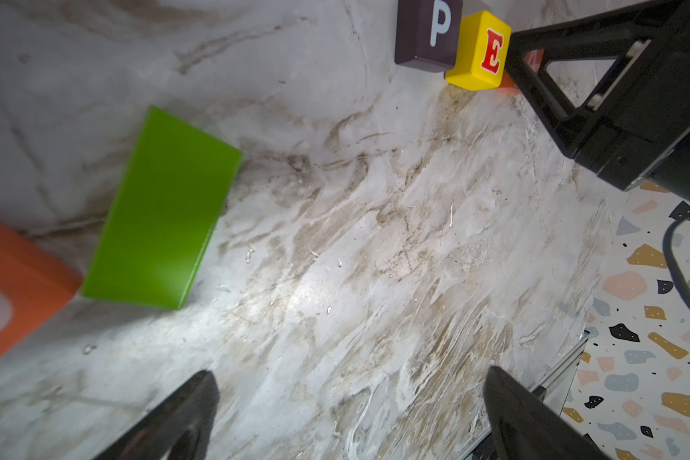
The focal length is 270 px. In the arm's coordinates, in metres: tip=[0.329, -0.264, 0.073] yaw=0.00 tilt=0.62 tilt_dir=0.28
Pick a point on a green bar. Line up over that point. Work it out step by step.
Green bar: pixel (165, 213)
Going straight down, the gripper lands at: (287, 302)
Offset right in the image ≈ -0.044 m
Offset up in the image ≈ 0.055 m
Image right, in the arm's axes = (cos(yaw), sin(yaw)) = (cos(0.00), sin(0.00)) = (1.000, 0.000)
Image up, in the arm's axes = (-sin(yaw), cos(yaw)) = (0.000, 1.000)
Move = offset right × image right + offset up × image up = -0.044 × (1.000, 0.000) + 0.055 × (0.000, 1.000) = (-0.044, 0.055) m
Goal = tip + move = (0.329, -0.264) + (-0.044, 0.055) = (0.285, -0.209) m
Length of the move = √((-0.044)² + 0.055²) = 0.070 m
Already lined up (within 0.02 m)? 0.070 ≥ 0.02, so no
